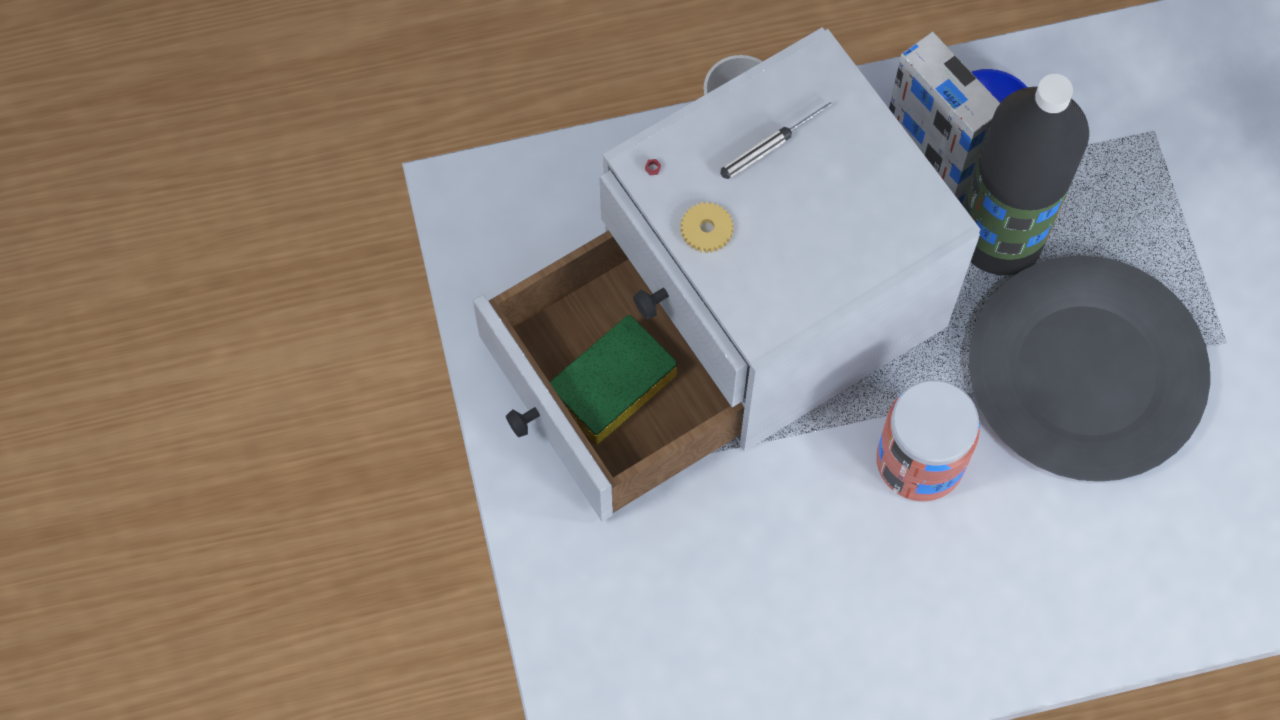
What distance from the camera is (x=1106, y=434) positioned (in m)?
2.13

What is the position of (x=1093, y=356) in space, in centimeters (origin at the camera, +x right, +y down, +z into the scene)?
(44.2, -0.3, 215.8)

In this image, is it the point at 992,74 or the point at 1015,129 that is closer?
the point at 1015,129

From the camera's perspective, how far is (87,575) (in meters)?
2.88

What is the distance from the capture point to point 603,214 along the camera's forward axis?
2066 millimetres

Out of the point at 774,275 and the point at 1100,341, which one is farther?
the point at 1100,341

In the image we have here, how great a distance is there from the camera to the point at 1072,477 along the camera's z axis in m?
2.10

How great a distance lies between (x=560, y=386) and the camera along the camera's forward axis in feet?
6.90

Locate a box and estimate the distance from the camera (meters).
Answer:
(943,110), 2.076 meters

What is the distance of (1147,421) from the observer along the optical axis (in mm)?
2131

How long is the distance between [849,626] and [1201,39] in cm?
72.9

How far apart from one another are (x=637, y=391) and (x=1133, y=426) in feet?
1.57

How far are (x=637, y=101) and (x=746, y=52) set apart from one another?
173 millimetres

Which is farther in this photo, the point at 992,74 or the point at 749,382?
the point at 992,74

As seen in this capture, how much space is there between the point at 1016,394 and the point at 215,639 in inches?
47.22

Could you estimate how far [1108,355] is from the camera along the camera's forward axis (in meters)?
2.16

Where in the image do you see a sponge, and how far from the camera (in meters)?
(614,378), 2.106 meters

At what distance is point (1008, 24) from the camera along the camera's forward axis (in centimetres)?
316.5

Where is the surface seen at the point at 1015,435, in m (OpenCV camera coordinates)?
(0.360, 0.072, 2.120)
